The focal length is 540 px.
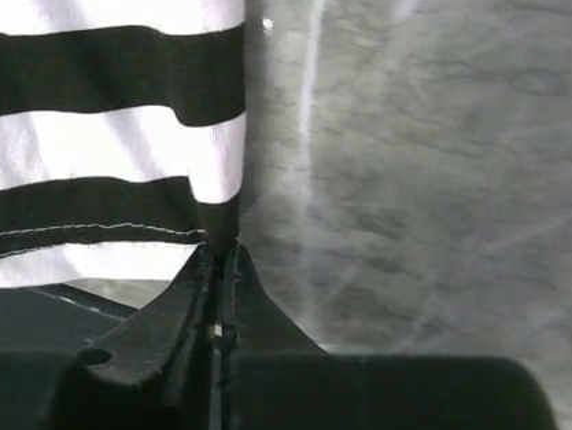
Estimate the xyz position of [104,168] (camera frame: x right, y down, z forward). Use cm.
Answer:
(-4.8, -1.2, 14.0)

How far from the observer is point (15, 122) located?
0.136 meters

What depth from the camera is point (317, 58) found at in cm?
12.2

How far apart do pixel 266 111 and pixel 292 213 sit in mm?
28

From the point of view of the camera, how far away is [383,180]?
0.439 feet

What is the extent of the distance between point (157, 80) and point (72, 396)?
10.4cm

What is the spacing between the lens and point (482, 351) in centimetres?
15.3

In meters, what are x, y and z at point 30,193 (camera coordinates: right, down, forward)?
(-0.071, -0.006, 0.145)

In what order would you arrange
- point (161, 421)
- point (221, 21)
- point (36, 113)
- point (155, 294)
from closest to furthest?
point (161, 421) → point (221, 21) → point (36, 113) → point (155, 294)

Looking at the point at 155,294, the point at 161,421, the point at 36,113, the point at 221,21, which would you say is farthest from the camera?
the point at 155,294

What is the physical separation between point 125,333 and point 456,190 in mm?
84

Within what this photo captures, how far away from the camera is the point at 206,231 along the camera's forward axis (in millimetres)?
140

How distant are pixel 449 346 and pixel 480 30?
0.085 meters

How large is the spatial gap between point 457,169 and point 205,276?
0.064 metres

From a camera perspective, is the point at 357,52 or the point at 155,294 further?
the point at 155,294

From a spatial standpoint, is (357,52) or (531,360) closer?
(357,52)

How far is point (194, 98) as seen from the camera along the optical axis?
4.76 inches

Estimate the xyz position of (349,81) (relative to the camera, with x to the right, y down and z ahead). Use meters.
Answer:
(0.014, -0.030, 0.124)

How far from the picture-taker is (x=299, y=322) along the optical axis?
0.160 m

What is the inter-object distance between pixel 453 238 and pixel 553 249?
23 mm

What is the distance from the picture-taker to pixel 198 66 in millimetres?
117

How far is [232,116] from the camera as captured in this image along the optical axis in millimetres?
124

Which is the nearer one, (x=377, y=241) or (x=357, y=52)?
(x=357, y=52)
